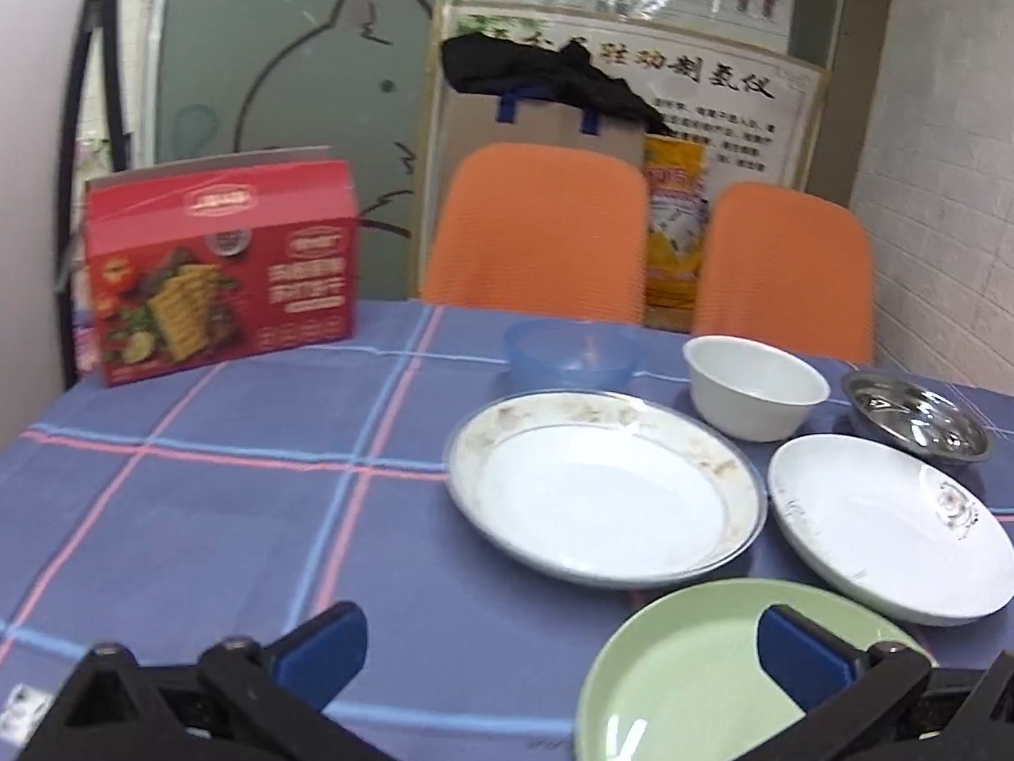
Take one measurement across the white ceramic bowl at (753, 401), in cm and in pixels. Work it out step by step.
Actual size ≈ 9.0 cm
Opposite edges: (689, 368), (808, 412)
Apparent size = √((808 - 689)² + (412 - 368)²) = 127 px
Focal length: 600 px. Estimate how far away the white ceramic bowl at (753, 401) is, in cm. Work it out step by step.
Depth = focal length · actual size / apparent size = 600 · 9.0 / 127 = 42.5 cm
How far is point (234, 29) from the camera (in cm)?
106.7
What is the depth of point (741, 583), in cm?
27.4
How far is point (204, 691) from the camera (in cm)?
8.0
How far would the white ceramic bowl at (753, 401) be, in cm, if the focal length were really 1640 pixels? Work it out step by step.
Depth = focal length · actual size / apparent size = 1640 · 9.0 / 127 = 116.2 cm
